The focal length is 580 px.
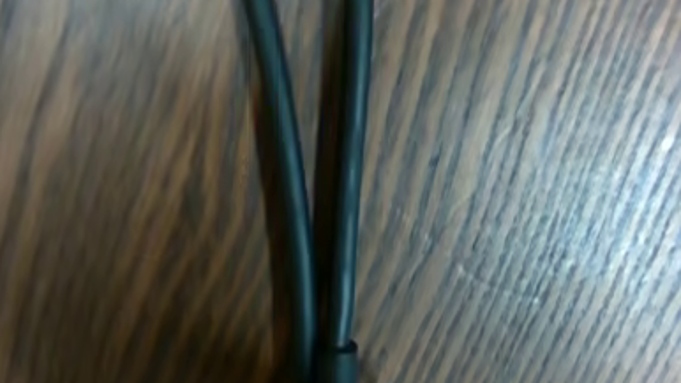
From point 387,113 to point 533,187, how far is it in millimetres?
26

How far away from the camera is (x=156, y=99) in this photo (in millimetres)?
81

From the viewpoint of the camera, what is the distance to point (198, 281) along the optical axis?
88 millimetres

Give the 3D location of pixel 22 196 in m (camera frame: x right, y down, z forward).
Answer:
(-0.046, 0.001, 0.082)

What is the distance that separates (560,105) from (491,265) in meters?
0.03

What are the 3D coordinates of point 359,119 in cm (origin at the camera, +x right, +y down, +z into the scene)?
(0.3, -1.0, 8.3)

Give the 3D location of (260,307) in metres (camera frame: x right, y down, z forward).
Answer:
(-0.013, 0.019, 0.090)

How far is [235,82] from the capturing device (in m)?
0.08

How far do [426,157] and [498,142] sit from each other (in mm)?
11

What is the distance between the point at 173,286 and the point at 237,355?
15 millimetres

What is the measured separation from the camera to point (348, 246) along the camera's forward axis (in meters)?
0.09

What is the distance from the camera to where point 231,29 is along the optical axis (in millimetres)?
81

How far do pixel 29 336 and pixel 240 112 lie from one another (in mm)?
48

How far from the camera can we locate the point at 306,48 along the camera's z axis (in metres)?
0.08

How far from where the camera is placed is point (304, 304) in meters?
0.09

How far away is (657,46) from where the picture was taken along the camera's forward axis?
0.286 feet

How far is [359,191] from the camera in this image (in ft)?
0.28
